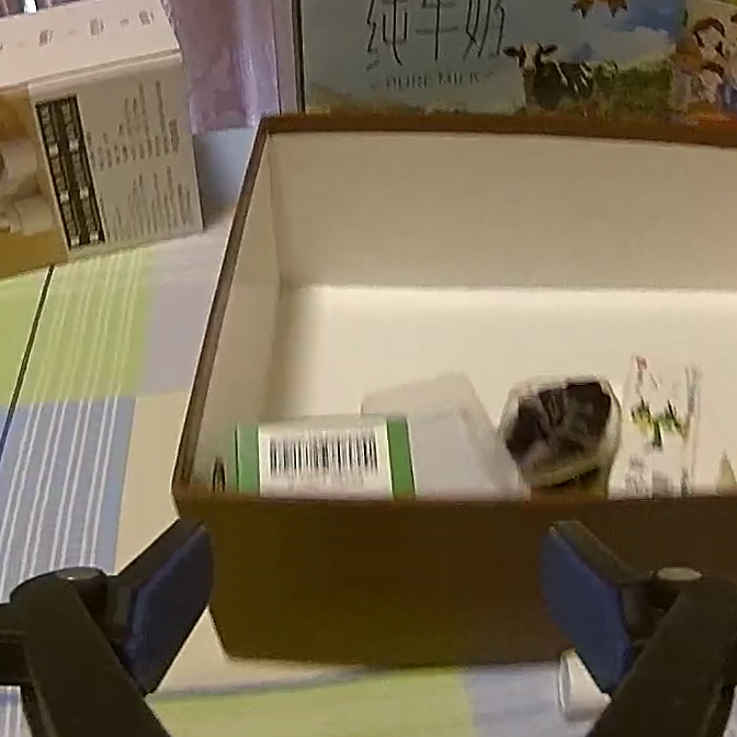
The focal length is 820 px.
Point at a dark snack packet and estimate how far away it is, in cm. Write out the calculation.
Location: (558, 422)
Endpoints: (499, 433), (620, 433)
Apparent size = 620 - 499 = 121 px
Real size: about 5.6 cm
Depth = focal length * real size / apparent size = 820 * 5.6 / 121 = 38.0 cm
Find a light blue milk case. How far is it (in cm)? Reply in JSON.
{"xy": [487, 3], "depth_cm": 47.7}
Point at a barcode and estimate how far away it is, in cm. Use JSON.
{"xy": [317, 456], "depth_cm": 25.3}
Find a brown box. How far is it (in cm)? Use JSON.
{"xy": [378, 598], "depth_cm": 27.4}
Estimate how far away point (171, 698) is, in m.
0.303
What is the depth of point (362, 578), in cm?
26.4
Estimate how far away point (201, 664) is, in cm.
31.5
